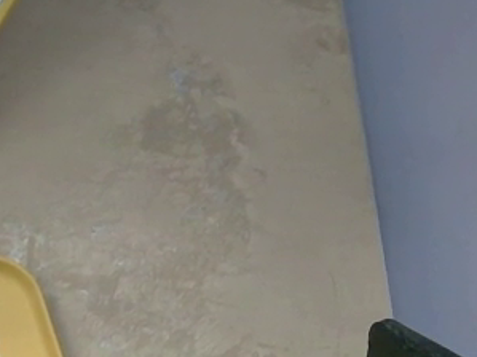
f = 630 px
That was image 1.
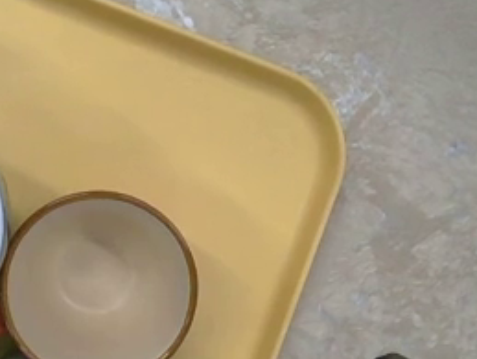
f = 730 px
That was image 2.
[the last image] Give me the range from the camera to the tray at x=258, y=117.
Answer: 30.0 cm
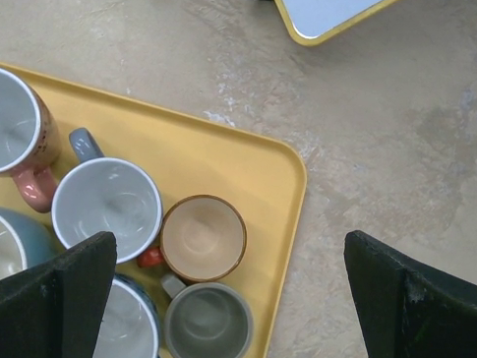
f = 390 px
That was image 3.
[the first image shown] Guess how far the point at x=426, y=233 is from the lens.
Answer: 47.5 cm
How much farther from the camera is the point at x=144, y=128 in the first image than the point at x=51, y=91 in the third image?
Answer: 12.6 cm
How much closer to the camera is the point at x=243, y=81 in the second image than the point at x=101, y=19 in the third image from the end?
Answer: 18.5 cm
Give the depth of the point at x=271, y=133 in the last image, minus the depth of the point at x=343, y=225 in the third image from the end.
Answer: -12.4 cm
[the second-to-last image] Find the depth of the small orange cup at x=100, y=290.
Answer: 27.8 cm
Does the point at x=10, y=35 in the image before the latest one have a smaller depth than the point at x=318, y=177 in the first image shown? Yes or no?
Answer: yes
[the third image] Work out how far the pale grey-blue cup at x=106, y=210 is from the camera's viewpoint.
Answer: 28.7 cm
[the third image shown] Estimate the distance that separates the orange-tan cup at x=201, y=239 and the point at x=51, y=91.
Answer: 18.2 cm
